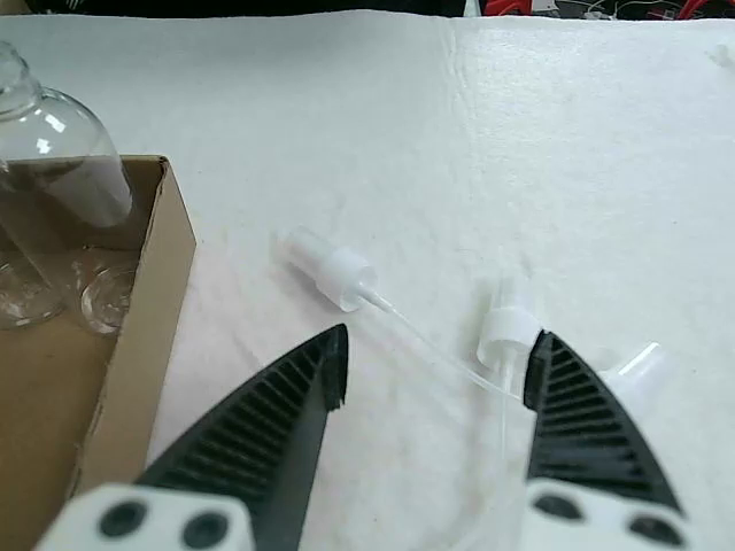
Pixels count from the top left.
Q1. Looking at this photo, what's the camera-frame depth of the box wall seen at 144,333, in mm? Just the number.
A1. 173

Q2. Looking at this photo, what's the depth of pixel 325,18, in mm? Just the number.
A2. 344

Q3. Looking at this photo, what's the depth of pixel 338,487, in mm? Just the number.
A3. 176

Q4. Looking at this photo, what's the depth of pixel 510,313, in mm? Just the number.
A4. 199

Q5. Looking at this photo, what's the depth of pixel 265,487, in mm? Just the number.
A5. 84

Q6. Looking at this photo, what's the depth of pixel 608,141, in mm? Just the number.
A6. 277

